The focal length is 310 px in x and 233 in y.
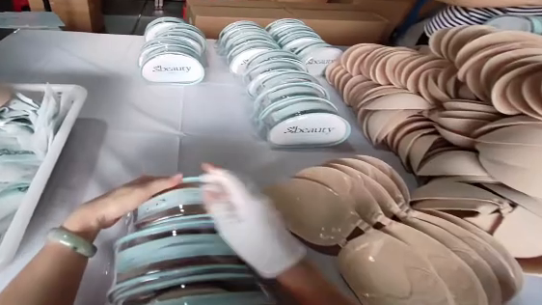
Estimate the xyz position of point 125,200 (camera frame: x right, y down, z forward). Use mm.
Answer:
(-172, 77, 372)

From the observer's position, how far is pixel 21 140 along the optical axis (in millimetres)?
394

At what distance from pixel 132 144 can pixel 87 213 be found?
0.259 meters

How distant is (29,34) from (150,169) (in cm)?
90.3

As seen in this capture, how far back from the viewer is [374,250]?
510 mm

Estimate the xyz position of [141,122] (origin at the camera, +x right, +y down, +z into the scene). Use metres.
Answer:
(-0.276, -0.075, 0.632)

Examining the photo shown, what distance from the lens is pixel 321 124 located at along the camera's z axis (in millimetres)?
646

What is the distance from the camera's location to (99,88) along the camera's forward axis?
26.97 inches

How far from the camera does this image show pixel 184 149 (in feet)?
1.997

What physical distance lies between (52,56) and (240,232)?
0.874m

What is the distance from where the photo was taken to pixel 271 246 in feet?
1.165

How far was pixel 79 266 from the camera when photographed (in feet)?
1.146

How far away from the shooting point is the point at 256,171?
0.581 metres

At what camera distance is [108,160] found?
1.756ft

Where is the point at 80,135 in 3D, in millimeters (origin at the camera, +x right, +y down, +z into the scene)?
(-373, -30, 560)
